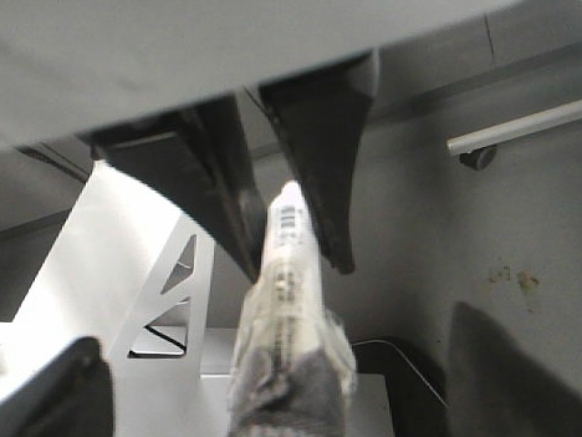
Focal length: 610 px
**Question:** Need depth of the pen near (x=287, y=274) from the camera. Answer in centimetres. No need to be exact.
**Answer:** 15 cm

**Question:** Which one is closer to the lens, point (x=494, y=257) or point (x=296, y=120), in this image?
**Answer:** Point (x=296, y=120)

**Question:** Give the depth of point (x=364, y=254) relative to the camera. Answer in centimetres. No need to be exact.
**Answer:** 116 cm

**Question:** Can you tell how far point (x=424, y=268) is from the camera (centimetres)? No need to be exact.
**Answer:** 110 cm

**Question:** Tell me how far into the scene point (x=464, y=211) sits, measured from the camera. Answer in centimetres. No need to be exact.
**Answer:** 112 cm

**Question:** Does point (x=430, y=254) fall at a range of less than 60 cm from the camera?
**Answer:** No

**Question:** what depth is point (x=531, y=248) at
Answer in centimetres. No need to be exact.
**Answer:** 104 cm

